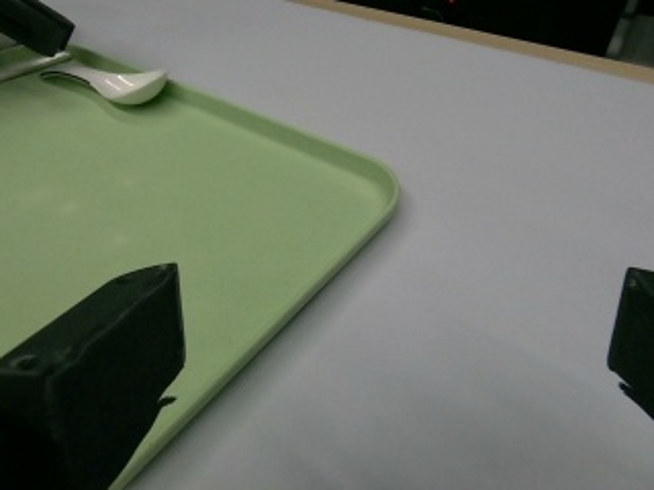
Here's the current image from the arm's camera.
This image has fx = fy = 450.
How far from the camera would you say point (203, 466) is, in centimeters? About 15.2 centimeters.
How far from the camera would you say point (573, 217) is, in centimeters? About 23.1 centimeters.
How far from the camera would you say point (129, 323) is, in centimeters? About 7.6 centimeters.
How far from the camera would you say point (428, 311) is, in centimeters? About 19.3 centimeters.
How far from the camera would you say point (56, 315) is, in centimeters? About 19.6 centimeters.
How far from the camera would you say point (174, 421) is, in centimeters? About 15.4 centimeters.
